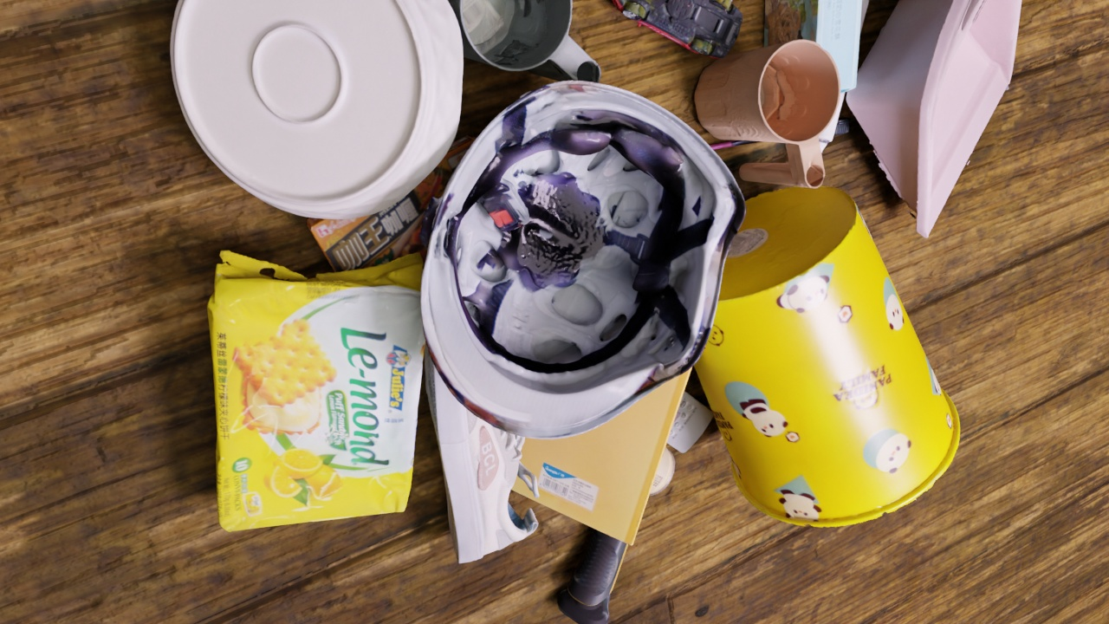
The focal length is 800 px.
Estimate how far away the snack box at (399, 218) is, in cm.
65.6
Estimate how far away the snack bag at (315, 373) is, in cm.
64.1
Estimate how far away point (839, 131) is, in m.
0.781
